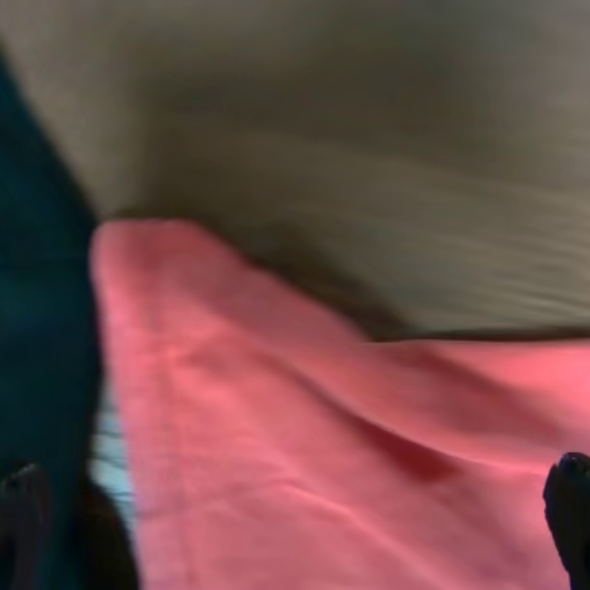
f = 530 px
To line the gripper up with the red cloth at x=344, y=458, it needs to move 1.7 cm to the right.
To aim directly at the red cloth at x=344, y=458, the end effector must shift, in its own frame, down.
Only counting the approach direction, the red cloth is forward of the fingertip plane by 7.4 cm.
